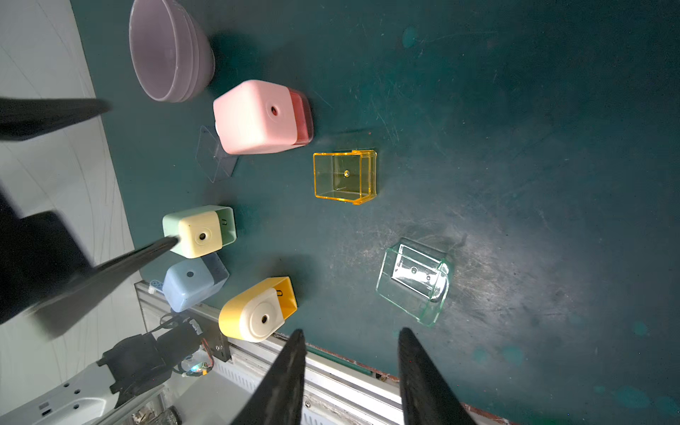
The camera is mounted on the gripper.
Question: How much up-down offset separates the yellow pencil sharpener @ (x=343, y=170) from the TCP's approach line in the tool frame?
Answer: Up by 0.004m.

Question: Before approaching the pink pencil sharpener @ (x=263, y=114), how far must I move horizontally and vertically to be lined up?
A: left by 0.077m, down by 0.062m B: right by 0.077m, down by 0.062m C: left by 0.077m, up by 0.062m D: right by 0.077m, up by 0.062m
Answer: C: left by 0.077m, up by 0.062m

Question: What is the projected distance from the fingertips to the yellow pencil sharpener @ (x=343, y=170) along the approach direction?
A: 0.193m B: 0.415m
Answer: A: 0.193m

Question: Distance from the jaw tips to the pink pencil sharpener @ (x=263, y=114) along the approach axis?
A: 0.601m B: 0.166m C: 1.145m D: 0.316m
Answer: B: 0.166m

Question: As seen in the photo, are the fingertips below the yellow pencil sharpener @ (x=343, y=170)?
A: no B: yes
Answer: B: yes

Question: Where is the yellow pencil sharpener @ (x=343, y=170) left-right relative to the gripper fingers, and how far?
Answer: Left by 0.005m.

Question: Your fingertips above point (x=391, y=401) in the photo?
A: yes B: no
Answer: A: yes

